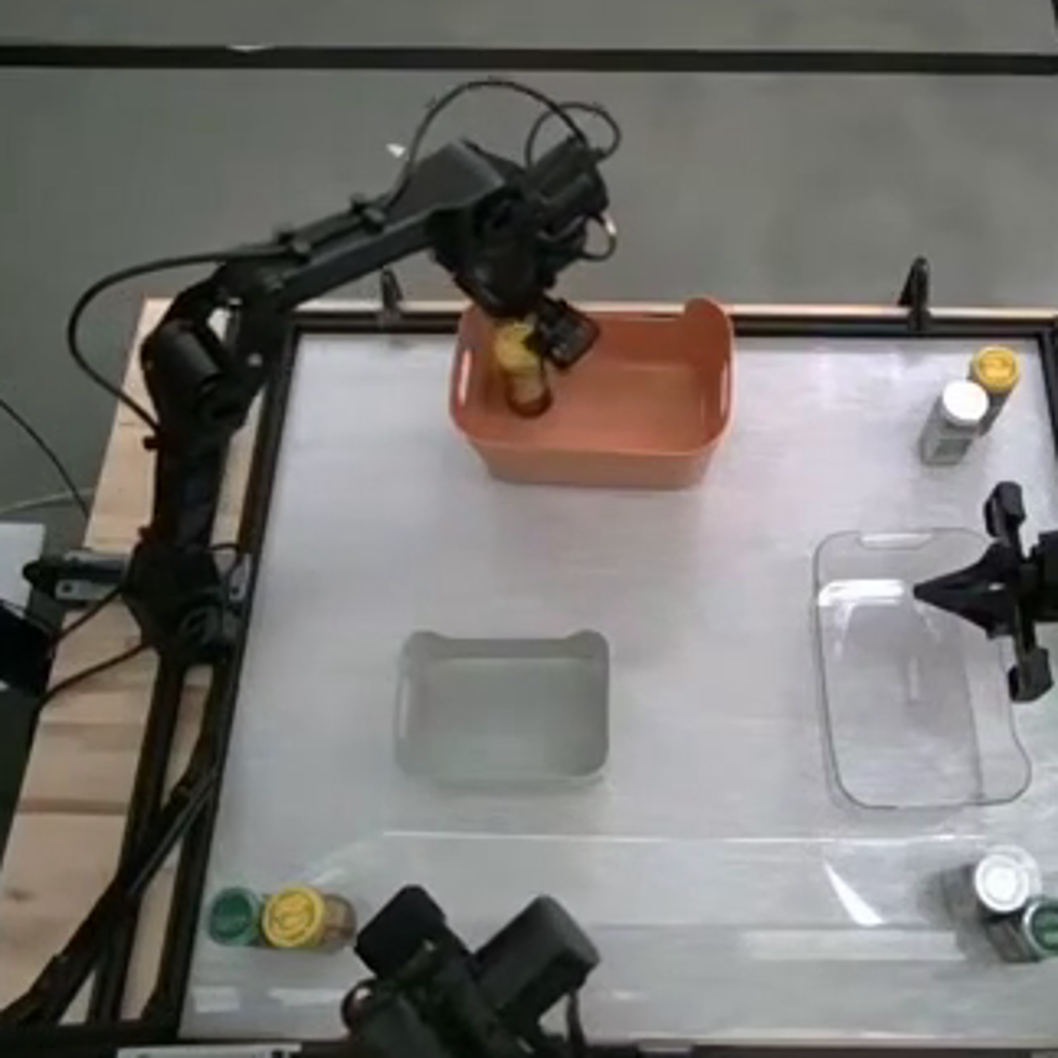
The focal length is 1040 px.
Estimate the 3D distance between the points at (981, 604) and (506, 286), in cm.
48.7
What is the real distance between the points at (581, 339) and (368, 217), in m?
0.246
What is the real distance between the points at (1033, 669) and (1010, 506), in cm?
14.0
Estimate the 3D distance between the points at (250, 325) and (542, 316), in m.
0.306
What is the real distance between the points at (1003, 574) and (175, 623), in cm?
71.8
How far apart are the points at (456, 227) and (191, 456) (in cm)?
26.8
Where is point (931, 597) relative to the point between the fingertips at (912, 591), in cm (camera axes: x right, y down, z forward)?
1.4, 0.5, -1.0
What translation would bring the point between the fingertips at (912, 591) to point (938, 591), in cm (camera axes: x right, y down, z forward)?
2.0, -0.1, -0.9
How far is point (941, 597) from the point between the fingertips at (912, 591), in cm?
2.5
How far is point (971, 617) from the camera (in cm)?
88.4
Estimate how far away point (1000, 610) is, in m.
0.845
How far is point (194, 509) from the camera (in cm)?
84.9
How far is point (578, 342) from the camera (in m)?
0.959
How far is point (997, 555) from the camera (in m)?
0.862
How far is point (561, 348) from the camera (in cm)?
95.8
